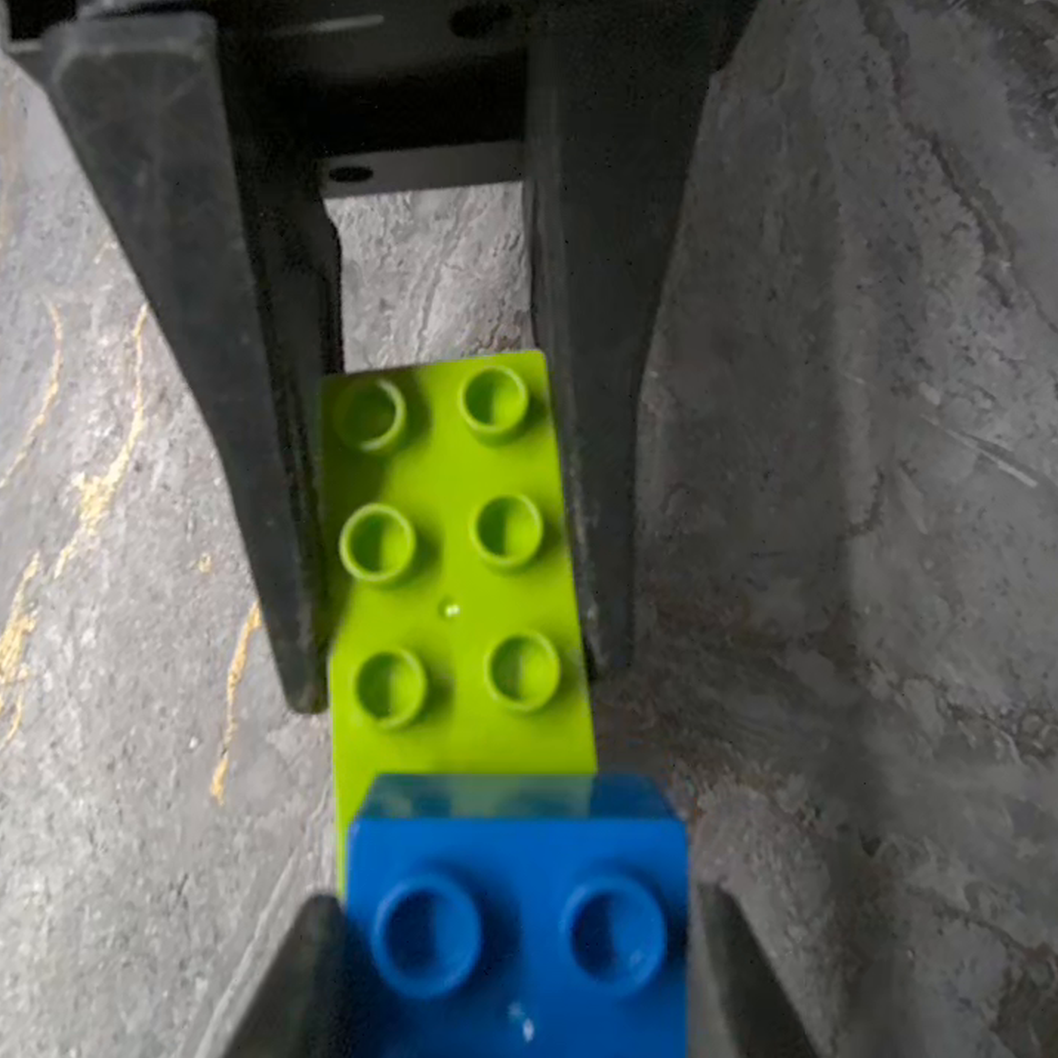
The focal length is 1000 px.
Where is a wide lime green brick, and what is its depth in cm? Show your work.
Position in the image: (443, 496)
Edge pixels: (332, 610), (573, 579)
Size in the image = √((573 − 332)² + (610 − 579)²) = 243 px
Real size ≈ 3.1 cm
Distance = focal length × real size ÷ size in the image = 1000 × 3.1 ÷ 243 = 12.8 cm
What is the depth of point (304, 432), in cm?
12.7
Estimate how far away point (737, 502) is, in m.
0.236
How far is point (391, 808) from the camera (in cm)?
9.6
